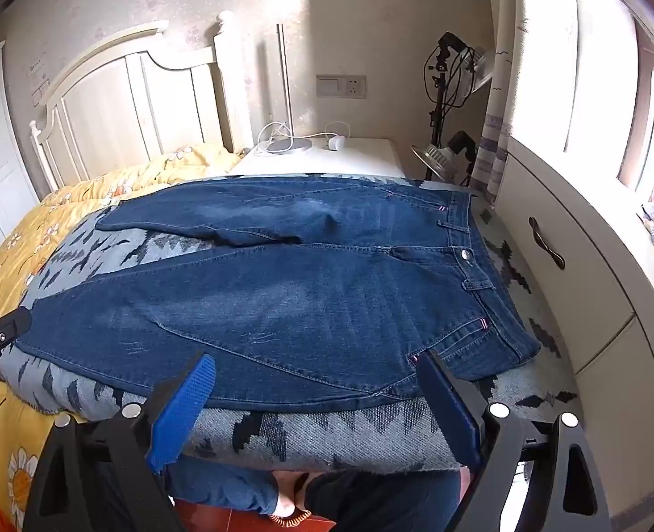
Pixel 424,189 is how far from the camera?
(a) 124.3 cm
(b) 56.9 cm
b

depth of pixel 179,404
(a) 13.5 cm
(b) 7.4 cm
b

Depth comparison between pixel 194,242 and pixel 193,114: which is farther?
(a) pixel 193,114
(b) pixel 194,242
a

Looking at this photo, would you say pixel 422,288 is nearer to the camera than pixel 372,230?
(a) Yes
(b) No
a

